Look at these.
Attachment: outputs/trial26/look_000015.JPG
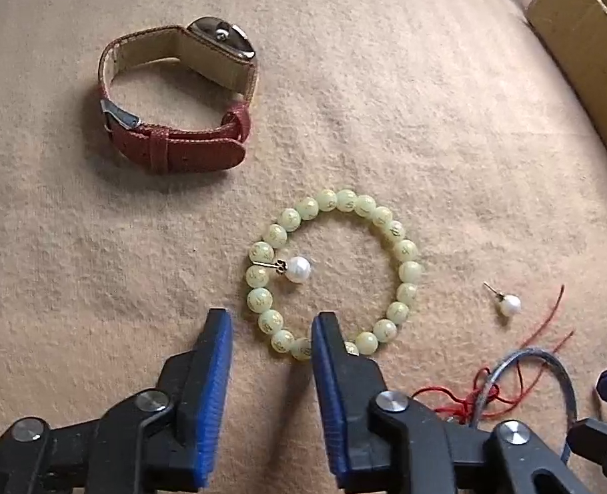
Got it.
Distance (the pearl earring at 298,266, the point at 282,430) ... 5.3 cm
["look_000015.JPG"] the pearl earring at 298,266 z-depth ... 13.3 cm
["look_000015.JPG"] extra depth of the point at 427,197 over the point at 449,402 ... 2.4 cm
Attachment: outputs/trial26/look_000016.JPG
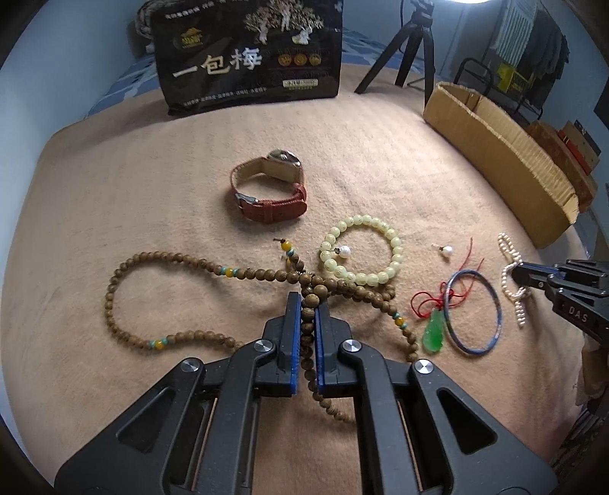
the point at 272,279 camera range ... 13.6 cm
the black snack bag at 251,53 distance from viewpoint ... 21.6 cm
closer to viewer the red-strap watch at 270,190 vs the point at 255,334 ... the point at 255,334
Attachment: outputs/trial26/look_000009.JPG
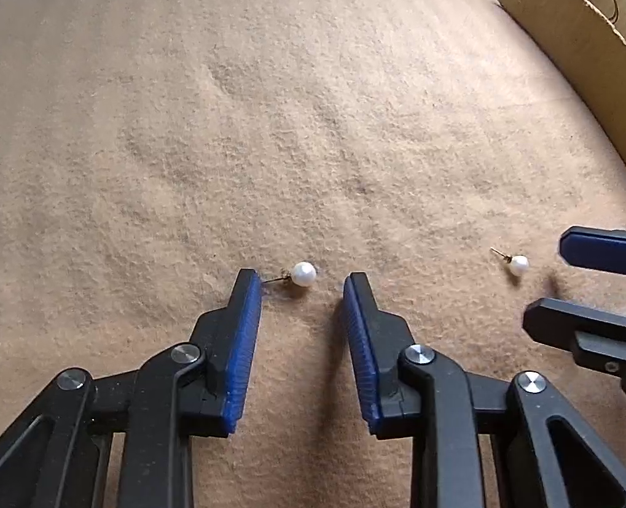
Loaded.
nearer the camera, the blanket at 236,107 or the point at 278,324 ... the point at 278,324
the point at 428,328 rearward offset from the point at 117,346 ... 2.3 cm
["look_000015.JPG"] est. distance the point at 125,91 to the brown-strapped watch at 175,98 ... 2.0 cm
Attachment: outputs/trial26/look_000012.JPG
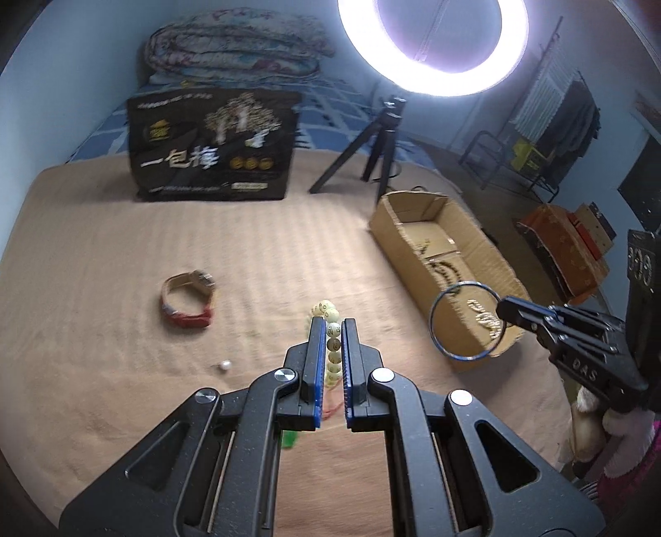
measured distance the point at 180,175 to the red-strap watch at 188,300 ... 18.1 cm
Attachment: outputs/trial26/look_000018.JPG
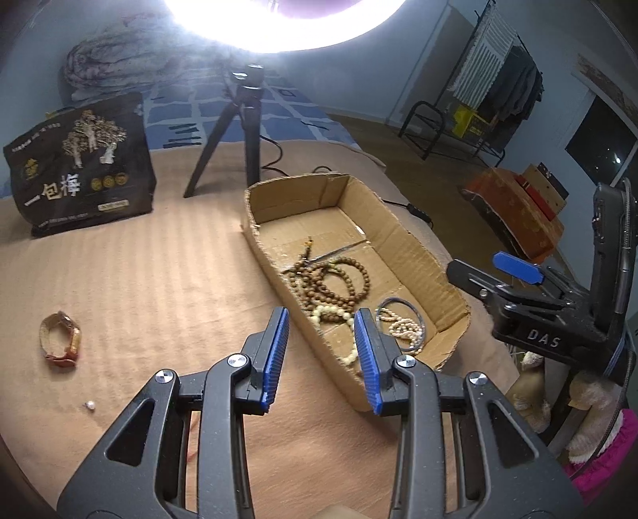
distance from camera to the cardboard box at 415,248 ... 30.2 cm
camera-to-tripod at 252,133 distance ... 25.5 cm
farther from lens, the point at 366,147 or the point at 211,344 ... the point at 366,147
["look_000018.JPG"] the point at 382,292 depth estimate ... 30.3 cm
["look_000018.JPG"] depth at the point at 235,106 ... 23.7 cm
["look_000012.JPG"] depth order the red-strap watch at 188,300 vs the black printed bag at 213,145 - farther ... the black printed bag
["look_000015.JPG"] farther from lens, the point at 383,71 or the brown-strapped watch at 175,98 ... the point at 383,71
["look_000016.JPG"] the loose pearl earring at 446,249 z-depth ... 16.5 cm
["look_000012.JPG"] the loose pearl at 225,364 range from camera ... 20.9 cm
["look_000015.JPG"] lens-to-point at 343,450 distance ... 7.3 cm
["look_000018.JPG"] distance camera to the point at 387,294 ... 30.4 cm
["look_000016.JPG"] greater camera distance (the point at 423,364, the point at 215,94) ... the point at 215,94
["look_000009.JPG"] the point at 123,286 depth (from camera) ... 11.9 cm
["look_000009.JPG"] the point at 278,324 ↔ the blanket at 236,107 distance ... 9.2 cm
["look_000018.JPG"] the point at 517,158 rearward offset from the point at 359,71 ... 57.8 cm
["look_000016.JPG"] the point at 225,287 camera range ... 14.3 cm
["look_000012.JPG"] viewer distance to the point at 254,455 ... 4.6 cm
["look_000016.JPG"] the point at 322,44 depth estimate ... 22.6 cm
